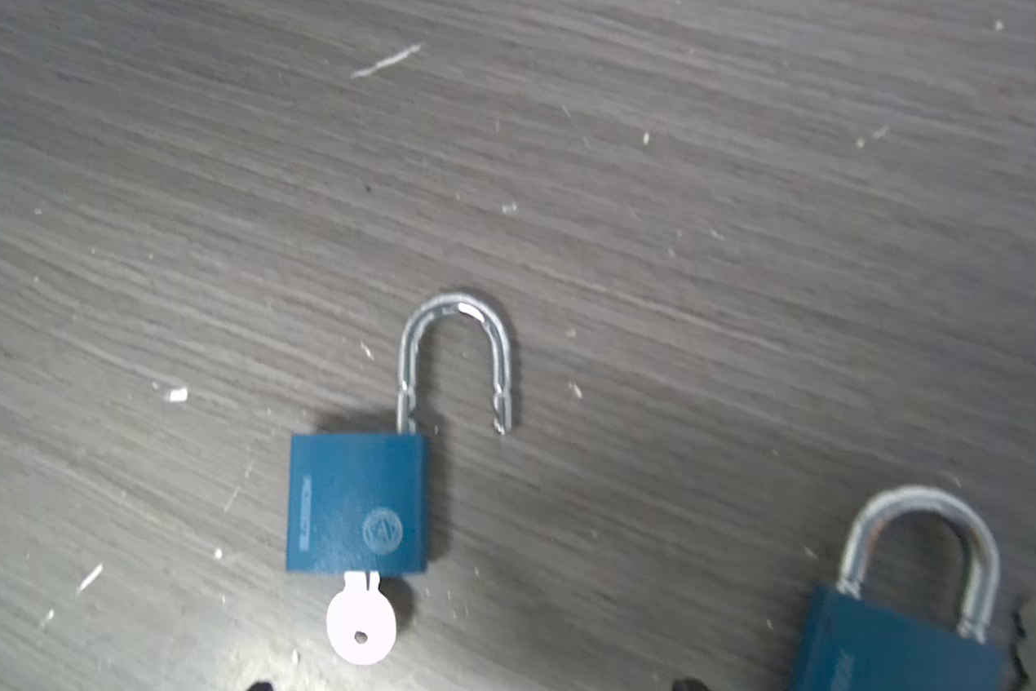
[request] Tapping the silver key at (360, 626) on its right edge sends it which way, toward the centre or away from the centre of the image?
[reply] Away from the centre
[request] Scanning the photo from top to bottom, which of the blue padlock or the silver key at (360, 626) would you reach last?
[reply] The silver key
